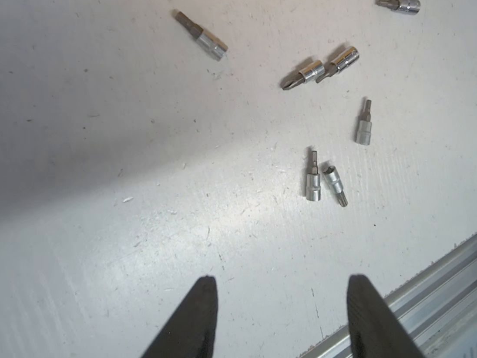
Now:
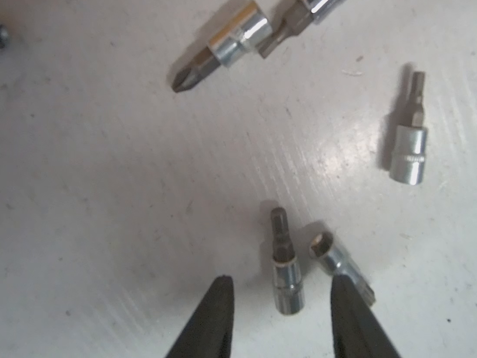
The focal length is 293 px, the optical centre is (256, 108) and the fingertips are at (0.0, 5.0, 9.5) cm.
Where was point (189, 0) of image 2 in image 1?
[292, 54]
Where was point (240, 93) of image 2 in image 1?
[303, 96]
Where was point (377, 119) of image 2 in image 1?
[352, 118]
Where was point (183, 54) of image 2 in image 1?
[287, 75]
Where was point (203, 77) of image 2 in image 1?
[295, 85]
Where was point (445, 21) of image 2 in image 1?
[377, 83]
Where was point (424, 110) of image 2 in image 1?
[371, 115]
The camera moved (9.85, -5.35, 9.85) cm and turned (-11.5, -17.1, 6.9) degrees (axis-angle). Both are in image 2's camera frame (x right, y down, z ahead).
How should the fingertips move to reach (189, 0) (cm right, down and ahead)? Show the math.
Same point in image 1: (292, 54)
Lens distortion: small
With the camera's turn undone = (292, 54) rotated by (11.5, 17.1, -6.9) degrees = (381, -29)
Shift in x = 381 - 189 = 192 px
Pixels from centre = 381 - 256 = 125 px
Depth = (focal length * move right - pixels from centre * move ahead) / shift = (293 * 9.85 - 125 * 9.85) / 192 = (2886.05 - 1231.25) / 192 = 1654.8 / 192 = 8.6 cm
Right of the camera: about -2.0 cm
Down from the camera: about -3.0 cm
From the fingertips = (right, down, depth) - fingertips = (-2.0, -3.0, 8.6) - (0.0, 5.0, 9.5) = (-2.0, -8.0, -0.9) cm
Would the fingertips close on that exact spot? no
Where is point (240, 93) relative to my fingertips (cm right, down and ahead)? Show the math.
Same point in image 1: (303, 96)
Lens distortion: small
With the camera's turn undone = (303, 96) rotated by (11.5, 17.1, -6.9) degrees = (398, 19)
Shift in x = 398 - 240 = 158 px
Pixels from centre = 398 - 256 = 142 px
Depth = (focal length * move right - pixels from centre * move ahead) / shift = (293 * 9.85 - 142 * 9.85) / 158 = (2886.05 - 1398.7) / 158 = 1487.35 / 158 = 9.4 cm
Right of the camera = (x - centre x) * depth / focal length = (240 - 256) * 9.4 / 293 = -0.5 cm
Down from the camera = (y - centre y) * depth / focal length = (93 - 108) * 9.4 / 293 = -0.5 cm
From the fingertips = (right, down, depth) - fingertips = (-0.5, -0.5, 9.4) - (0.0, 5.0, 9.5) = (-0.5, -5.5, -0.1) cm
Would the fingertips close on that exact spot? no
